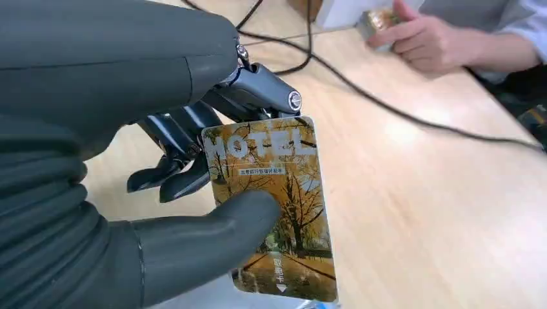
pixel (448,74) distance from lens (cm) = 32.9
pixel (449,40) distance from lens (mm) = 289
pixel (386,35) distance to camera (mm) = 293
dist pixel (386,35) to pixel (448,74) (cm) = 10.1
